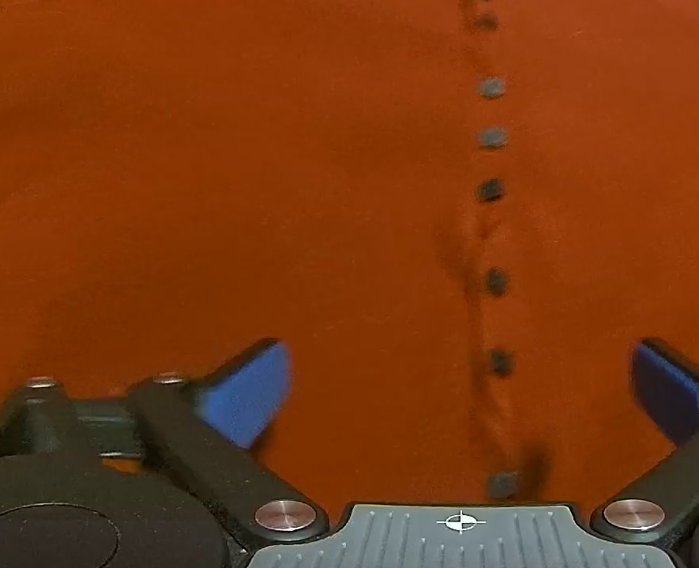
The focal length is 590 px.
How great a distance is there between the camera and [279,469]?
0.587ft

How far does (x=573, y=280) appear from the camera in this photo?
22.1 centimetres

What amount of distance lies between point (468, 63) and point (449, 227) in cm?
9.0

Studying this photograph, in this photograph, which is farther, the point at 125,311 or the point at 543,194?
the point at 543,194

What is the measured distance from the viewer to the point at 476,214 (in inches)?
8.91

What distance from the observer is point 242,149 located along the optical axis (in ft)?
0.717

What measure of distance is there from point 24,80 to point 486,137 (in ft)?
0.663

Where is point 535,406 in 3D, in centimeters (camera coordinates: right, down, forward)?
(6.4, 4.5, 19.9)

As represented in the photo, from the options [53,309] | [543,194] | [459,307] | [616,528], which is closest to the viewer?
[616,528]

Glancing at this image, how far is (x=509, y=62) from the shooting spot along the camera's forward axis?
0.263 meters

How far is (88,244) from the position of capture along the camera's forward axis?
0.194 meters

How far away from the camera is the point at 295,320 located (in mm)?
199

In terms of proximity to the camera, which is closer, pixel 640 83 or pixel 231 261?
pixel 231 261

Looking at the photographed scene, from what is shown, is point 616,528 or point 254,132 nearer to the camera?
point 616,528

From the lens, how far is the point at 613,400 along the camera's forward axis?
20.4 centimetres

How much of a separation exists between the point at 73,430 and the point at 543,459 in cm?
15.7

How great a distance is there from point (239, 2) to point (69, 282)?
5.84 inches

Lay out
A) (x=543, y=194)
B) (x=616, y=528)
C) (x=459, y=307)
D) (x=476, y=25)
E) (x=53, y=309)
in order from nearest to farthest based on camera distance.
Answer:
1. (x=616, y=528)
2. (x=53, y=309)
3. (x=459, y=307)
4. (x=543, y=194)
5. (x=476, y=25)

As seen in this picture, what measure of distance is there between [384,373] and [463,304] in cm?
4.0

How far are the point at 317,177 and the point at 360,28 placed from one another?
0.282 ft

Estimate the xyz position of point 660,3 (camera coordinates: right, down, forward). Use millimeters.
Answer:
(198, -180, 312)

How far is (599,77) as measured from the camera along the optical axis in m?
0.272

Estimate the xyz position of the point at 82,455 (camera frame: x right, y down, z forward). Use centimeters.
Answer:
(-3.9, 2.5, 7.6)
